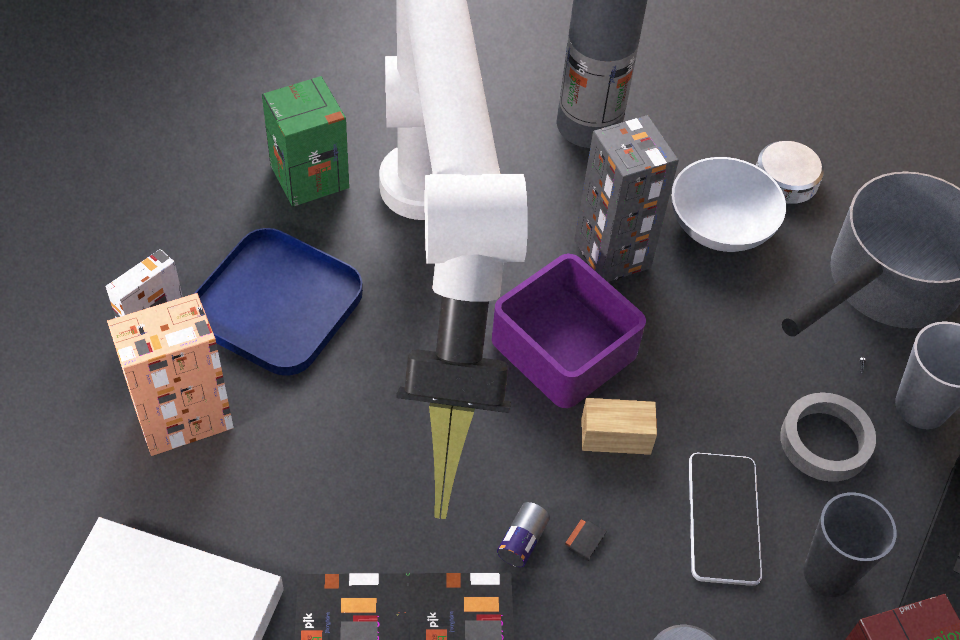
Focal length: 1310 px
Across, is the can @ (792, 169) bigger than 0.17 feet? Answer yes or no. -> yes
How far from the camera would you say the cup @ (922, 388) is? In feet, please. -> 4.7 feet
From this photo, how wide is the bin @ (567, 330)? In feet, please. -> 0.5 feet
